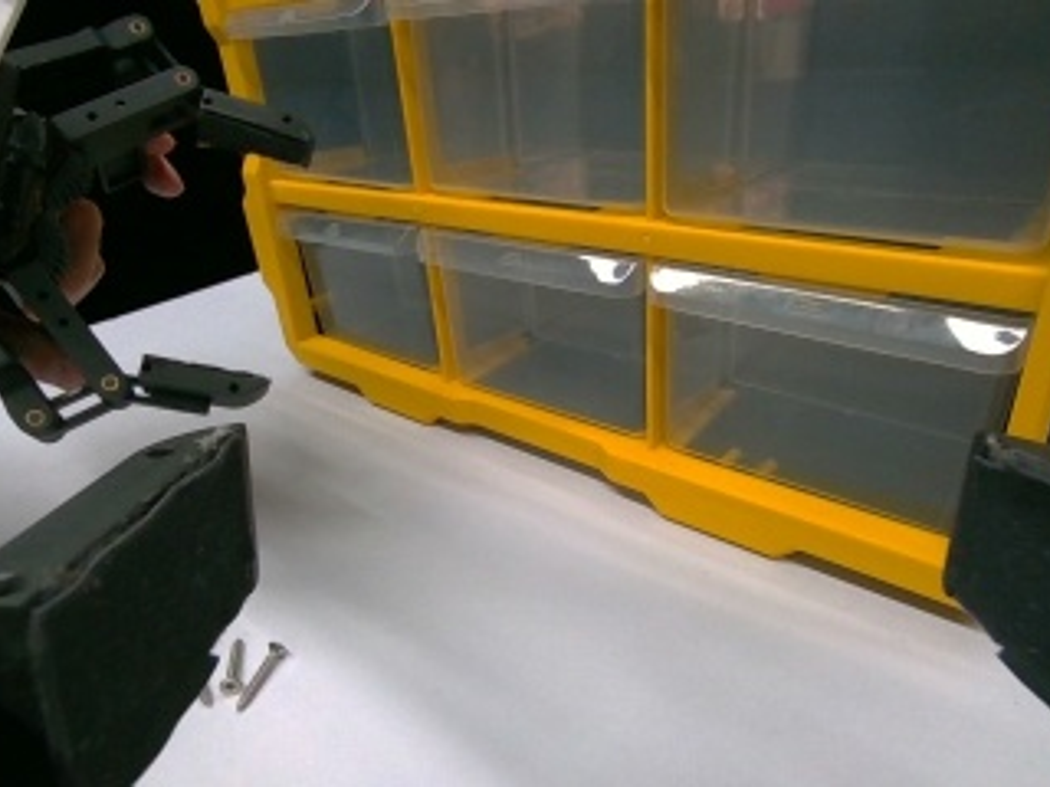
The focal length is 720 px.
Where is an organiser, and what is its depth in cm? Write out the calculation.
Pixel: (838, 388)
Edges: (666, 376), (1000, 426)
Size in pixels = √((1000 − 666)² + (426 − 376)²) = 338 px
Real size ≈ 11.1 cm
Depth = focal length × real size ÷ size in pixels = 720 × 11.1 ÷ 338 = 23.6 cm
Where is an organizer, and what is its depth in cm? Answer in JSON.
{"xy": [772, 218], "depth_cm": 22.5}
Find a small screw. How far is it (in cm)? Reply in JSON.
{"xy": [273, 647], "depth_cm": 24.9}
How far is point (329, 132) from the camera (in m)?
0.353
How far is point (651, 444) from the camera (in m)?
0.293
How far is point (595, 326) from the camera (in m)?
0.294
